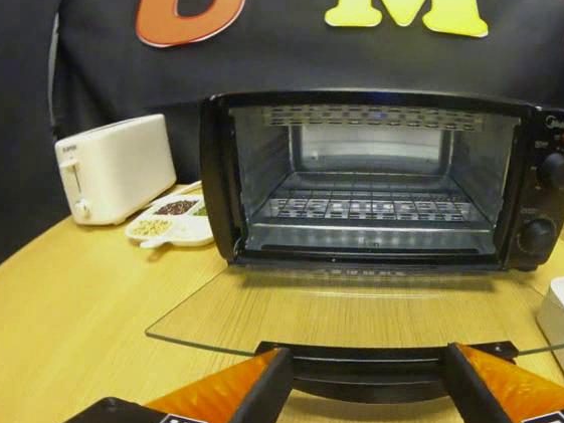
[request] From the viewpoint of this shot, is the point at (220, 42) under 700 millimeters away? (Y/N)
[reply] Y
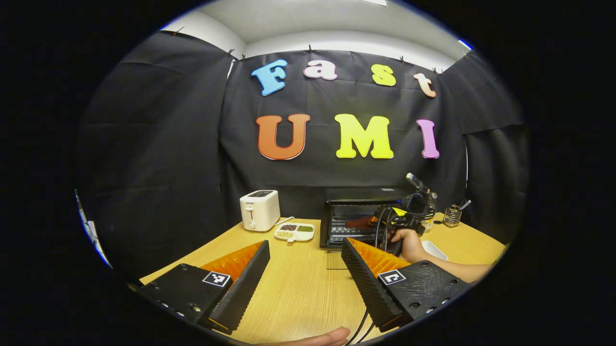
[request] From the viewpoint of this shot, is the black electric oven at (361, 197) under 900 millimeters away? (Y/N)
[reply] Y
